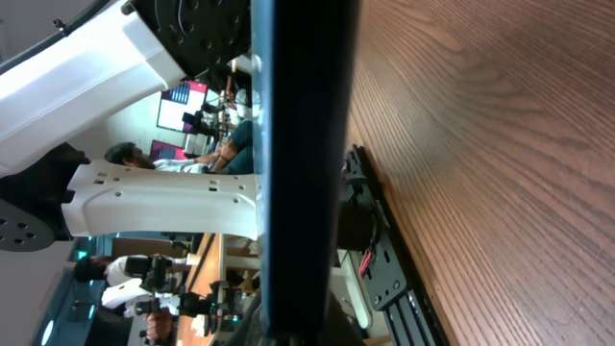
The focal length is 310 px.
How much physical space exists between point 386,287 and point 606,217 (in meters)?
0.213

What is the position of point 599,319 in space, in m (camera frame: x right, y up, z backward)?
(0.196, -0.099, -0.206)

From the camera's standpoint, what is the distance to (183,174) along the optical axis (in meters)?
0.336

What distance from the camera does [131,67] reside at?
21.1cm

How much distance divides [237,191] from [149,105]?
375.9 cm

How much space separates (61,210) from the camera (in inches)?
11.12

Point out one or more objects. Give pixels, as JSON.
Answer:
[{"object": "dark bar", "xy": [303, 173]}]

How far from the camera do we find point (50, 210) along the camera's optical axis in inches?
10.98

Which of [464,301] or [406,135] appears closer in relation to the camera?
[464,301]

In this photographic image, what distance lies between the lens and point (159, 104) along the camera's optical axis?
140.48 inches

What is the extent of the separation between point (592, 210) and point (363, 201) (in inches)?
9.69

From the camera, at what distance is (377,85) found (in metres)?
0.526

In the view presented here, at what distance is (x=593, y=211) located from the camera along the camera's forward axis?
0.221 m

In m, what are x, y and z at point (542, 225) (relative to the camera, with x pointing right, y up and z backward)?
(0.191, -0.044, -0.249)

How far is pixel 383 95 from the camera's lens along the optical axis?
50.0 cm

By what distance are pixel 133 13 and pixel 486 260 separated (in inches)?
13.40

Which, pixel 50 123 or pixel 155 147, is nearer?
pixel 50 123

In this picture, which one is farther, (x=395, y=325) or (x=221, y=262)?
(x=221, y=262)
